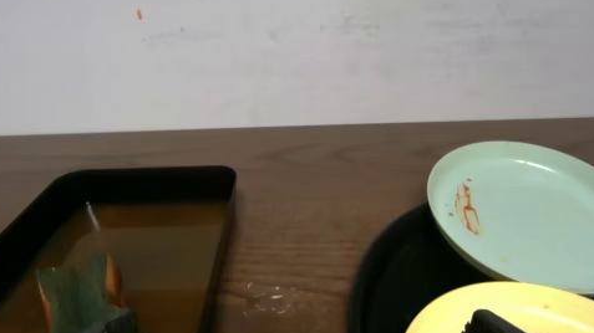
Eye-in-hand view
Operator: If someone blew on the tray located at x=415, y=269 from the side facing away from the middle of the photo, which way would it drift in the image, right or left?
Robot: Left
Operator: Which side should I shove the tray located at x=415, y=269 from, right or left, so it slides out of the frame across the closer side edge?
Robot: Left
